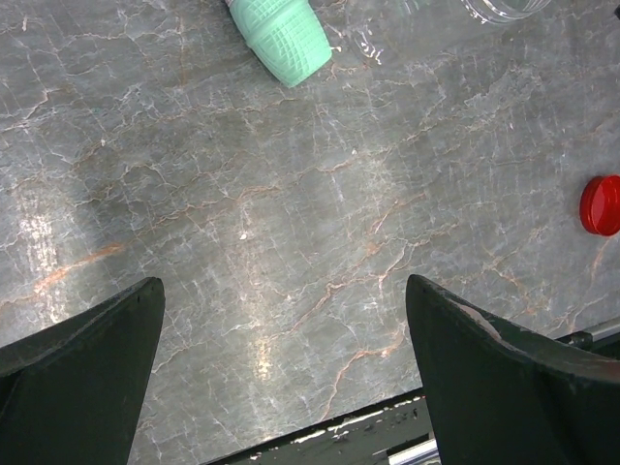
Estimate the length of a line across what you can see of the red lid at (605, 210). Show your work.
Real size ≈ 6.2 cm
Opposite edges: (605, 176), (605, 235)
Size in the image = 235 - 176 = 59 px
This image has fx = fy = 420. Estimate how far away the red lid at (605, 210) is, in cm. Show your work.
Depth = focal length * real size / size in the image = 420 * 6.2 / 59 = 44.1 cm
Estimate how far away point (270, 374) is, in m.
0.313
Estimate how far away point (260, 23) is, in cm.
24.1
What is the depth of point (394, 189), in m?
0.336
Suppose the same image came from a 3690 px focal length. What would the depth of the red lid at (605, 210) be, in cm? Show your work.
Depth = focal length * real size / size in the image = 3690 * 6.2 / 59 = 387.8 cm
